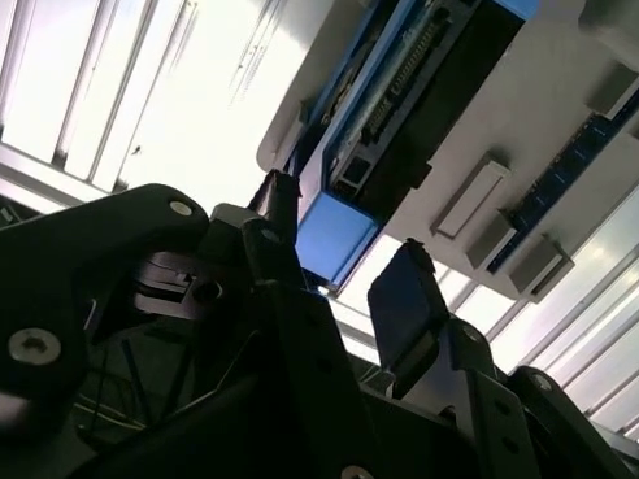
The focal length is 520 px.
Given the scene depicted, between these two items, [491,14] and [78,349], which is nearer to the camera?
[78,349]

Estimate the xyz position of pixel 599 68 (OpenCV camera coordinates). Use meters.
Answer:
(0.152, -0.093, 0.286)

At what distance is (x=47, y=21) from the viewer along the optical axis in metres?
0.284

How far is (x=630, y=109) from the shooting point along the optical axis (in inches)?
10.65

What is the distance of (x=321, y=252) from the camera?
16.6cm

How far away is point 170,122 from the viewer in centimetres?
31.0

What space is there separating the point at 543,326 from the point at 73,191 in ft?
1.115

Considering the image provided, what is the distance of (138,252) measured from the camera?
9.1 centimetres

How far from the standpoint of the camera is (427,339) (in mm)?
120

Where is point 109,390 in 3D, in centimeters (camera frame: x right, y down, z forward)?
(-62.0, 44.5, 148.4)

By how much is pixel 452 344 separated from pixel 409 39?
9.0 cm

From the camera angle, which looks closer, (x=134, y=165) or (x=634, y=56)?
(x=634, y=56)

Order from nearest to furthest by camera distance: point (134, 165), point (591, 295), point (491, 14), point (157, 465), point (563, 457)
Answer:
1. point (157, 465)
2. point (563, 457)
3. point (491, 14)
4. point (134, 165)
5. point (591, 295)

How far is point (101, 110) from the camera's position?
30.7 centimetres

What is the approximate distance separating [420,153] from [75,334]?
114mm

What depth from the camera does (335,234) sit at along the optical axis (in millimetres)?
163

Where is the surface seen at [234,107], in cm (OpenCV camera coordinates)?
(-5.0, -7.8, 30.6)

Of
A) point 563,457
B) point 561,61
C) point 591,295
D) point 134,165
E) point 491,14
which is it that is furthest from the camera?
point 591,295

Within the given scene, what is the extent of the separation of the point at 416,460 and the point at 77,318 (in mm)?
55

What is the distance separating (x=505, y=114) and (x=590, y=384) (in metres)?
0.240

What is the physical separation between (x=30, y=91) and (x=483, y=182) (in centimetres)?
27.2

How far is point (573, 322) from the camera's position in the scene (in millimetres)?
376

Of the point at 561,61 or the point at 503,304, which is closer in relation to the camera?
the point at 561,61
